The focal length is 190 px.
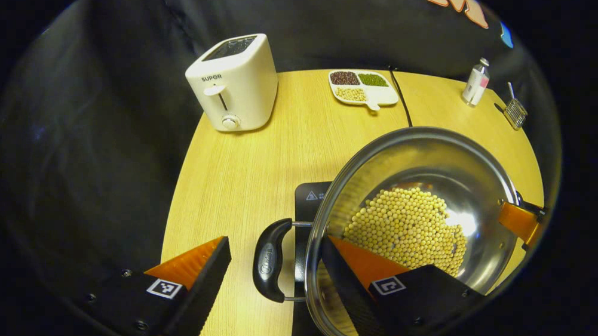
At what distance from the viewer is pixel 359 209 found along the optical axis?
0.653 ft

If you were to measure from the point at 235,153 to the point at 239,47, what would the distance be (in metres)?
0.243

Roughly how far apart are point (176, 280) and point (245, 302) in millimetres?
192

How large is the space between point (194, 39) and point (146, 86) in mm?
234

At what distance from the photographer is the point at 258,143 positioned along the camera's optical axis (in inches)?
13.48

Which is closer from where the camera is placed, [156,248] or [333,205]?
[333,205]

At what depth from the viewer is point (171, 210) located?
0.900 feet

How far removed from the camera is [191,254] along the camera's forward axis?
101 mm

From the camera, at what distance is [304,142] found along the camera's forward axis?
0.338 m

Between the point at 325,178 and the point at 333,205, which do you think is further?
the point at 325,178

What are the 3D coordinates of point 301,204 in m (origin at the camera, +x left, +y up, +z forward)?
(-0.004, -0.049, 0.224)

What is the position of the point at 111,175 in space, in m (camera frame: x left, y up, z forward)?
(0.298, -0.018, 0.196)

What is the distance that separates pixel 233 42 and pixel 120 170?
1.268 feet

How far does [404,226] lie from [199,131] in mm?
418

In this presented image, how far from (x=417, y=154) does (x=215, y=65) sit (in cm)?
30.2

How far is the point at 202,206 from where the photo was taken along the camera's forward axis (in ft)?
0.915

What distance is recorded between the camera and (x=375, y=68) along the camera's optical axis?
491 millimetres

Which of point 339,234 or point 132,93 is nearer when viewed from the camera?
point 339,234

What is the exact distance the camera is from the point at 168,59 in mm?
309

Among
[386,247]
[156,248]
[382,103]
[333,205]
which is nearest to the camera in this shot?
[333,205]

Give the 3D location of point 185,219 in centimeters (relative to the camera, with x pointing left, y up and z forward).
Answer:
(18.4, -10.1, 26.6)

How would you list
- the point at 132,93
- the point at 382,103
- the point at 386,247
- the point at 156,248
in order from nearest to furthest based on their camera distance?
1. the point at 386,247
2. the point at 132,93
3. the point at 156,248
4. the point at 382,103

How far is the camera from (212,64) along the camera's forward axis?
0.781 ft
